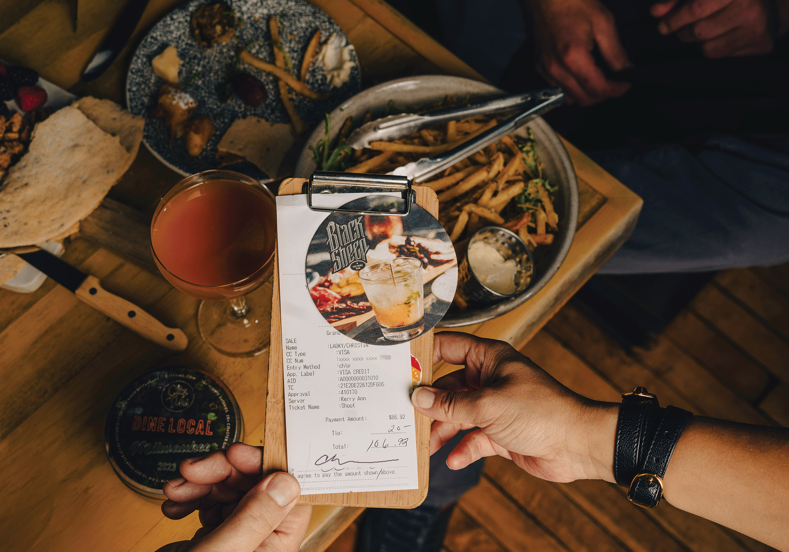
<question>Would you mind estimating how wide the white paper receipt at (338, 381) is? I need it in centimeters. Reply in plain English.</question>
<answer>Looks like 8 cm.</answer>
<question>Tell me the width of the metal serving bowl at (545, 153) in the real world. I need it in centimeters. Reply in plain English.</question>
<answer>I'd say 23 cm.</answer>
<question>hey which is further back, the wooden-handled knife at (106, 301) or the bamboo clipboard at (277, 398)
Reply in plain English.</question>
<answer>The wooden-handled knife, it's more distant.</answer>
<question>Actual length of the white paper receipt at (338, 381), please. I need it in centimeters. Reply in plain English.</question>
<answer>Roughly 20 cm.</answer>
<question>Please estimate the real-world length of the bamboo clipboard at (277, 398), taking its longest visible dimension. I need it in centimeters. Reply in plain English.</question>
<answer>It's 21 cm long.</answer>
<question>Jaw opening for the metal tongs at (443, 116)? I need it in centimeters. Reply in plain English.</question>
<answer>Somewhere near 4 cm.</answer>
